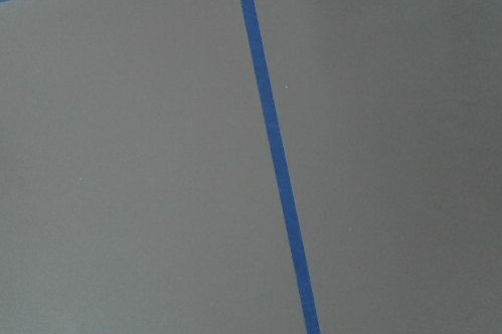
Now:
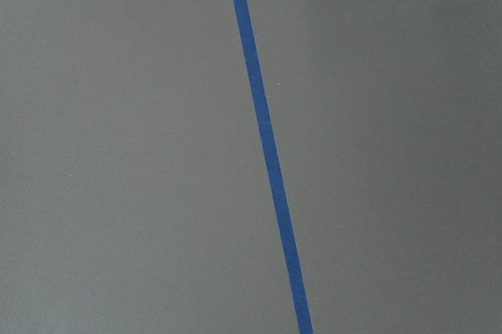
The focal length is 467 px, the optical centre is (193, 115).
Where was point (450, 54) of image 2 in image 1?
[458, 57]
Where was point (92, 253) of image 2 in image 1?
[102, 255]
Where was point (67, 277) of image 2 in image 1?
[78, 278]
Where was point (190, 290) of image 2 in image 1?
[199, 292]
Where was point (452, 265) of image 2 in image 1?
[461, 268]
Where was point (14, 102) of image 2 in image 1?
[25, 106]
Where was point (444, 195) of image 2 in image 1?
[452, 198]
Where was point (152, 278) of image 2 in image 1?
[161, 280]
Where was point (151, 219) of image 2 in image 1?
[160, 222]
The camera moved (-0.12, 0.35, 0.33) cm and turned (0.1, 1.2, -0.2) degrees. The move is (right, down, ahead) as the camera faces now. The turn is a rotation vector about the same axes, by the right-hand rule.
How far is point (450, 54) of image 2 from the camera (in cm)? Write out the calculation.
In image 1: (458, 57)
Lens distortion: small
Corrected for the turn = (458, 57) rotated by (-0.1, -1.2, 0.2) degrees = (445, 59)
Disparity in x = 445 − 450 = -5 px, too small to triangulate
Depth ≈ 35.0 cm
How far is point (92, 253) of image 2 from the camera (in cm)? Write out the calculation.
In image 1: (102, 255)
Lens distortion: small
Corrected for the turn = (102, 255) rotated by (-0.1, -1.2, 0.2) degrees = (91, 256)
Disparity in y = 256 − 253 = 3 px, too small to triangulate
Depth ≈ 35.9 cm
